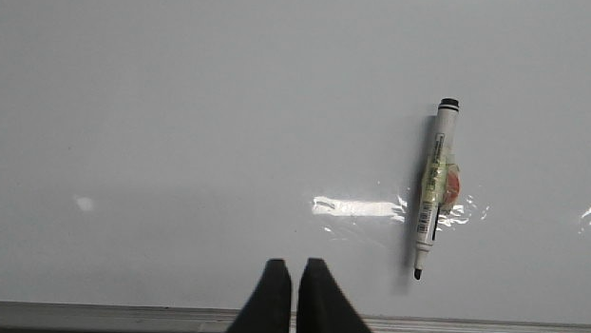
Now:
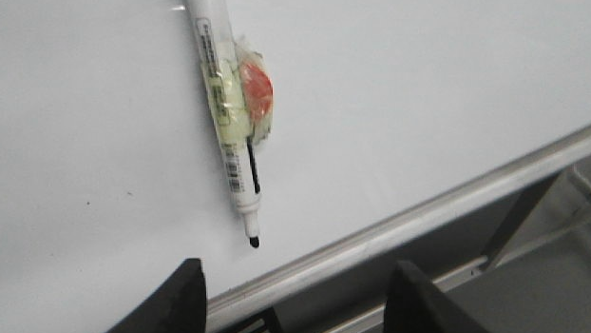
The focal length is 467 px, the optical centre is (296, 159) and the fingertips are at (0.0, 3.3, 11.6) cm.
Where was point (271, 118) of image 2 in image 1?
[454, 204]
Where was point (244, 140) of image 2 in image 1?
[437, 203]
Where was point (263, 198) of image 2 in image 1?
[434, 251]
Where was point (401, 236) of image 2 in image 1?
out of view
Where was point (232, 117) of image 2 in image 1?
[436, 186]
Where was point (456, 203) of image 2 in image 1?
out of view
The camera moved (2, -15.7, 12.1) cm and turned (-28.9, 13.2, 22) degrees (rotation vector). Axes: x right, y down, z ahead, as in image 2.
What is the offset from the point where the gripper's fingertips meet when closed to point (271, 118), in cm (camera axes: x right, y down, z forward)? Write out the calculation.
Match in image 1: (454, 204)
Lens distortion: small
With the camera's turn undone = (454, 204) rotated by (28.9, -13.2, -22) degrees = (310, -82)
Shift in y = -82 − 118 = -200 px
Pixels from centre = -82 − 159 = -241 px
Depth = (focal length × move down − pixels from centre × move ahead) ÷ shift = (467 × (-15.7) − (-241) × 12.1) ÷ (-200) = (-7331.9 − (-2916.1)) ÷ (-200) = -4415.8 ÷ (-200) = 22.1 cm
Right of the camera = (x − centre x) × depth ÷ focal length = (271 − 296) × 22.1 ÷ 467 = -1.2 cm
Down from the camera = (y − centre y) × depth ÷ focal length = (118 − 159) × 22.1 ÷ 467 = -1.9 cm
Offset = (right, down, depth) − fingertips = (-1.2, -1.9, 22.1) − (0.0, 3.3, 11.6) = (-1.2, -5.2, 10.5) cm
Between the fingers? no
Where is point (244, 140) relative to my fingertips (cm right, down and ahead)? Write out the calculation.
Match in image 1: (437, 203)
Lens distortion: small
With the camera's turn undone = (437, 203) rotated by (28.9, -13.2, -22) degrees = (293, -77)
Shift in y = -77 − 140 = -217 px
Pixels from centre = -77 − 159 = -236 px
Depth = (focal length × move down − pixels from centre × move ahead) ÷ shift = (467 × (-15.7) − (-236) × 12.1) ÷ (-217) = (-7331.9 − (-2855.6)) ÷ (-217) = -4476.3 ÷ (-217) = 20.6 cm
Right of the camera = (x − centre x) × depth ÷ focal length = (244 − 296) × 20.6 ÷ 467 = -2.3 cm
Down from the camera = (y − centre y) × depth ÷ focal length = (140 − 159) × 20.6 ÷ 467 = -0.8 cm
Offset = (right, down, depth) − fingertips = (-2.3, -0.8, 20.6) − (0.0, 3.3, 11.6) = (-2.3, -4.1, 9.0) cm
Between the fingers? no
